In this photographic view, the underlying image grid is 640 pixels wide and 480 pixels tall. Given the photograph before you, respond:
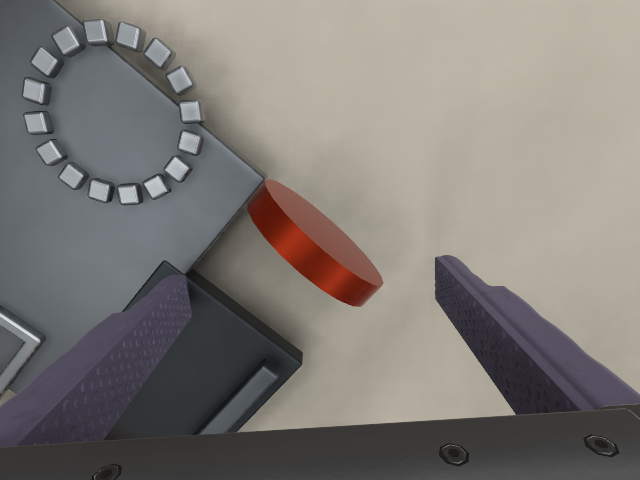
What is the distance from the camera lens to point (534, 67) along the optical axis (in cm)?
20.9

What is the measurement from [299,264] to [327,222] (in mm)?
55

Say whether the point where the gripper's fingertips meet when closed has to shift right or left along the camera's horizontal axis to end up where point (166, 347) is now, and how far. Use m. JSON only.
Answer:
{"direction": "left", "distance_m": 0.063}

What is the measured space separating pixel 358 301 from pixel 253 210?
5.5cm

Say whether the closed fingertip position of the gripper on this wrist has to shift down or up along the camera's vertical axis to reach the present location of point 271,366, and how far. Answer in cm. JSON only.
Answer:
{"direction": "down", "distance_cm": 4.8}

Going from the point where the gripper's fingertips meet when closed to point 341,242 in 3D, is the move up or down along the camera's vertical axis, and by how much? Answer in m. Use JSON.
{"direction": "up", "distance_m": 0.023}

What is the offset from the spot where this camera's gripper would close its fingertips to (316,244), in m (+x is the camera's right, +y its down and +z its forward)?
(0.003, -0.023, -0.067)

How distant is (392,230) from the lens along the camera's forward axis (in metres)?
0.23

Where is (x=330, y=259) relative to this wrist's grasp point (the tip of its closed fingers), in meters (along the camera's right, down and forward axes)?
(0.008, -0.018, -0.066)

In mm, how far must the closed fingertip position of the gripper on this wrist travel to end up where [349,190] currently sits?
60

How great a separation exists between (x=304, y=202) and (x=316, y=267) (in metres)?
0.06

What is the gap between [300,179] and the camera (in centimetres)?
22.5

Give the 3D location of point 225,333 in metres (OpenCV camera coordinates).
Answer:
(-0.054, 0.054, 0.226)

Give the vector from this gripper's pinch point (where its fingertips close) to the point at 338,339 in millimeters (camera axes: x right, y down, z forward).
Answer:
(16, 39, 45)

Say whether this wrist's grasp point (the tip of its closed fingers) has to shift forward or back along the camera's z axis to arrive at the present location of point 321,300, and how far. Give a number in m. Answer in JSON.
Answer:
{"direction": "forward", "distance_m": 0.038}

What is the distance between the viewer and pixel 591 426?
6.9cm

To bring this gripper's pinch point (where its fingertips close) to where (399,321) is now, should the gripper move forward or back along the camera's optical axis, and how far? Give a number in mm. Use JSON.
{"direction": "forward", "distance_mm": 42}

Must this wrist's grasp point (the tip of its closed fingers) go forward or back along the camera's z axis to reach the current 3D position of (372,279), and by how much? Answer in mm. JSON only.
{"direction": "back", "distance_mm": 46}

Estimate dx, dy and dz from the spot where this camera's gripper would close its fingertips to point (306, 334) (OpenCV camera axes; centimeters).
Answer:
(-0.4, 3.6, 4.4)

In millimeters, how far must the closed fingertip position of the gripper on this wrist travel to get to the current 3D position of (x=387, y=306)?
63
